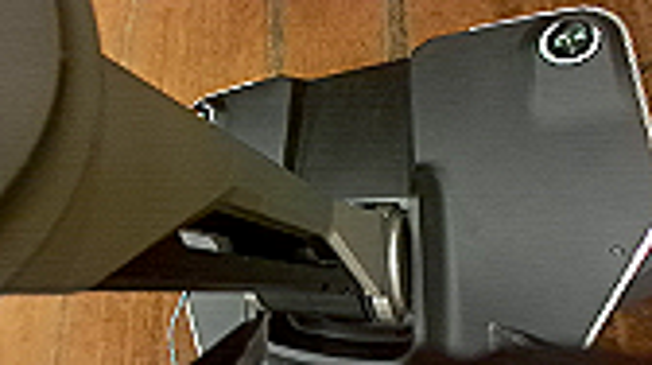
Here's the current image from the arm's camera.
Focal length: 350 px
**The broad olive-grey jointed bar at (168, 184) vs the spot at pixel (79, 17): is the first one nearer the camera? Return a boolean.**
False

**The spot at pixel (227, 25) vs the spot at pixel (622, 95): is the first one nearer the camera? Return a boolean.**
False

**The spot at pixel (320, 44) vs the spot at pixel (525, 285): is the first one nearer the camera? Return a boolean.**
False

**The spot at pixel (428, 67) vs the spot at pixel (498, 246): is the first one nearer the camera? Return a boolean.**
False

